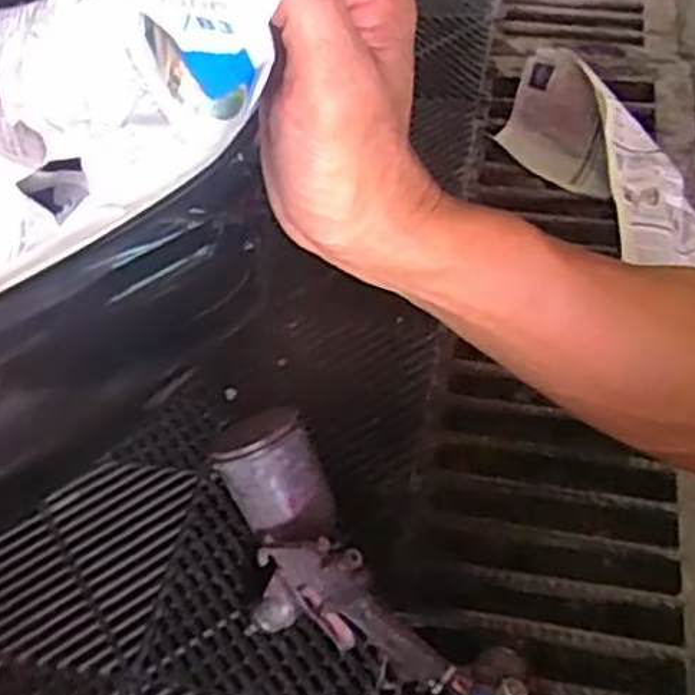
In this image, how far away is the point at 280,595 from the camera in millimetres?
708

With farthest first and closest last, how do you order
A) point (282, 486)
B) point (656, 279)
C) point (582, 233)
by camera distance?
point (582, 233), point (282, 486), point (656, 279)

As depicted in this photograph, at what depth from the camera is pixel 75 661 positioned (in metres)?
0.753

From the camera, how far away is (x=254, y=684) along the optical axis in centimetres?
72.8

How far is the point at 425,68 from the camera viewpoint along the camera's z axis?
1.222 m

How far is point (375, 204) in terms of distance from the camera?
315mm

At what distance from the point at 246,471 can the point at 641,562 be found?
0.361 meters

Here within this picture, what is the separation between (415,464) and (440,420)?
55mm

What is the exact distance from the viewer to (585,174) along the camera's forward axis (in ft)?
3.551

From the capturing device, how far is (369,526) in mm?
806

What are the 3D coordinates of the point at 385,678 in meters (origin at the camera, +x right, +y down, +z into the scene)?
(0.031, 0.268, 0.724)

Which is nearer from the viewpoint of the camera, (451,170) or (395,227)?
(395,227)

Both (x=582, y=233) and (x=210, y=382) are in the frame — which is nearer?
(x=210, y=382)

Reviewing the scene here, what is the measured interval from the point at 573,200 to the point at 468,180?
0.130 meters

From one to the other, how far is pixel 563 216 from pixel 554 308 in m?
0.758

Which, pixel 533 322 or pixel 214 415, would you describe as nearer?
pixel 533 322

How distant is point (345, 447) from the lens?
85.1cm

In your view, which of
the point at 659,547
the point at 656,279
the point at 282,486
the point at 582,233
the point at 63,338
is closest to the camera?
the point at 656,279

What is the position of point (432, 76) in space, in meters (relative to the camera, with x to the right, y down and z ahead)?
(0.116, -0.366, 1.207)

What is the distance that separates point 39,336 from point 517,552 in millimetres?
484

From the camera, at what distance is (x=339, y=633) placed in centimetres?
71.0

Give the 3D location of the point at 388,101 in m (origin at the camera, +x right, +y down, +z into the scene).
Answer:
(0.014, -0.081, 0.295)

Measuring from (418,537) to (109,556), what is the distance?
0.279m
